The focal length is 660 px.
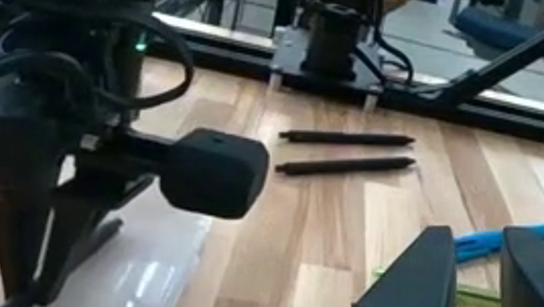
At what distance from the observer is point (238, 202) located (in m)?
0.307

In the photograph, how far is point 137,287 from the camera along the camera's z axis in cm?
39.0

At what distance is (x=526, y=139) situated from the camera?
2.424 feet

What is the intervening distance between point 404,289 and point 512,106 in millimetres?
757

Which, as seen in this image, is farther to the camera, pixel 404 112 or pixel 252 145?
pixel 404 112

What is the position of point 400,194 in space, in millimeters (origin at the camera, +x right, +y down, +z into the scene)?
(110, 35, 554)

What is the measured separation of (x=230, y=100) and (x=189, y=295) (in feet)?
1.057

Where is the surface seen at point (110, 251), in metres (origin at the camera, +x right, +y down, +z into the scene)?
(-0.092, 0.057, 0.419)

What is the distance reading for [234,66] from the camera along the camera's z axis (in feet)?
2.508

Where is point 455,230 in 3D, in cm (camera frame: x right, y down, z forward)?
(14.6, 6.2, 51.1)

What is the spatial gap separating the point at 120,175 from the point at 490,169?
41.6 centimetres

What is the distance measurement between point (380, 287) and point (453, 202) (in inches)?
19.61

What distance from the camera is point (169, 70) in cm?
73.7

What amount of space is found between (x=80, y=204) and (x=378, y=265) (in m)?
0.206

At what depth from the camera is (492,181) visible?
608mm

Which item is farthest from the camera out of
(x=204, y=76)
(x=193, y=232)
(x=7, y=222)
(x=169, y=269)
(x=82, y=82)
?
(x=204, y=76)

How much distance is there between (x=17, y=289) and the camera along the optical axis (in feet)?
1.147

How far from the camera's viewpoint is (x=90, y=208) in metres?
0.331

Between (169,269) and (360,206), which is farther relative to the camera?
(360,206)

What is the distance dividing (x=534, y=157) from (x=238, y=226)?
386 mm

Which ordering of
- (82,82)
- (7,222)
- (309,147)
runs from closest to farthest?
1. (82,82)
2. (7,222)
3. (309,147)

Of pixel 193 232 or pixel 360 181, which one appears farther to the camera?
pixel 360 181

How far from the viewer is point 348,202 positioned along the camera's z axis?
20.76 inches
